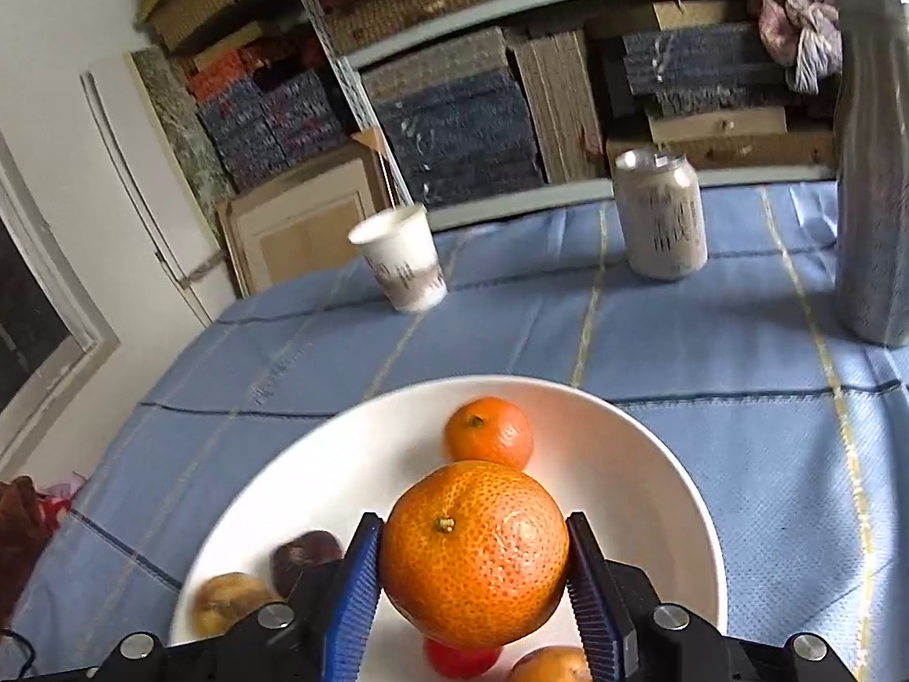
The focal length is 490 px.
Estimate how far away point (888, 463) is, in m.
0.17
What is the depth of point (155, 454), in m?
0.41
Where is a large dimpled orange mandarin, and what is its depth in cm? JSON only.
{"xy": [475, 565], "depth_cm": 9.9}
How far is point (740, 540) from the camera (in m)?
0.18
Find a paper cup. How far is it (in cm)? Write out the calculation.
Pixel: (398, 257)
Edge pixels: (372, 271), (436, 250)
Size in the image = √((436 − 372)² + (271 − 250)²) = 67 px
Actual size ≈ 5.9 cm
Distance = focal length × actual size / size in the image = 490 × 5.9 / 67 = 43.1 cm
